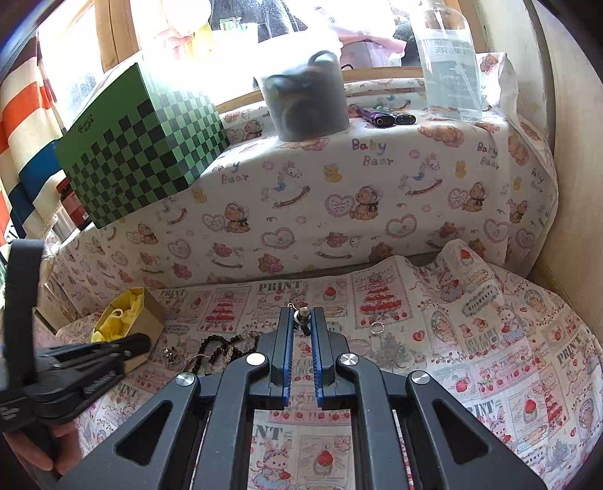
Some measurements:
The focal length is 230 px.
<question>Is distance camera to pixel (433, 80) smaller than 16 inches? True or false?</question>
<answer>True</answer>
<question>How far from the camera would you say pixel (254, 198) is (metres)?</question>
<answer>About 0.219 metres</answer>
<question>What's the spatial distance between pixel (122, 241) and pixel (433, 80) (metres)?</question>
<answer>About 0.455 metres</answer>
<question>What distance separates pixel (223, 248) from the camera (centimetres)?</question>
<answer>About 26.5 centimetres</answer>
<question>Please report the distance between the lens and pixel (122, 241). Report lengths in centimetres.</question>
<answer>About 26.1 centimetres</answer>
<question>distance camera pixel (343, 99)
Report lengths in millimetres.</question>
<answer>About 188 millimetres</answer>
